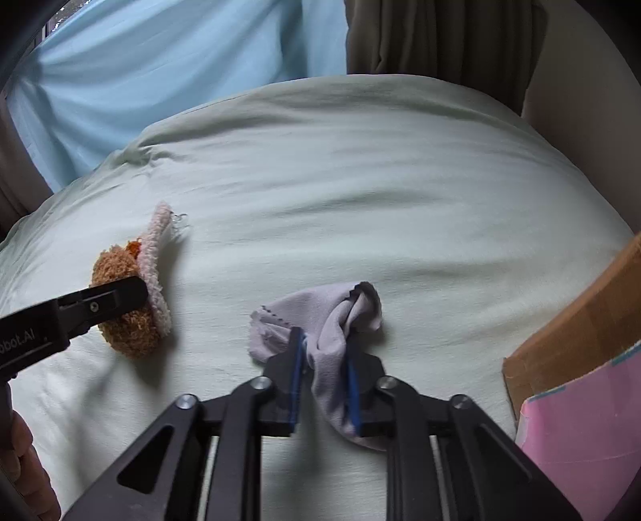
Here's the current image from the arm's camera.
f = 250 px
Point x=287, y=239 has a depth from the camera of 0.164 m.
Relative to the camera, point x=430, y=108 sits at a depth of 0.304 m.
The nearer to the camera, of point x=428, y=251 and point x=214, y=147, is point x=428, y=251.
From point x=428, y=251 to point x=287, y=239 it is 0.094 m.
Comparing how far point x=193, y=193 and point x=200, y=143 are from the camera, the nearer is point x=193, y=193.
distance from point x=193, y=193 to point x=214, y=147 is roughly 0.109 m
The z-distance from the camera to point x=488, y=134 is 0.266 m.
